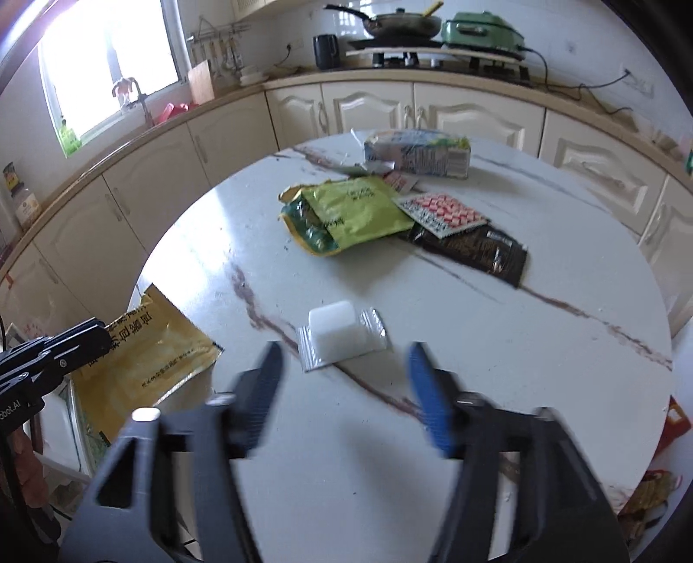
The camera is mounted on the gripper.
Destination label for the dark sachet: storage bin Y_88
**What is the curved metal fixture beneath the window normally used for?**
Supplying water at the sink

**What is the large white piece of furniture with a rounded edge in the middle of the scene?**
A table

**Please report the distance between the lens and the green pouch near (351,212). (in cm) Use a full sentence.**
The distance between the lens and the green pouch near (351,212) is 20.1 cm.

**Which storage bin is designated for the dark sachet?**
Y_88

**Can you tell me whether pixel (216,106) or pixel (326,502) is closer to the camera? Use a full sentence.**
In this photo, of pixel (216,106) and pixel (326,502), the one closer to the camera is pixel (326,502).

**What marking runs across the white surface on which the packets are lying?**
Brown marble-like veins

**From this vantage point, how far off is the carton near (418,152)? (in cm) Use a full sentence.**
Measured from the camera, the carton near (418,152) is 25.8 cm away.

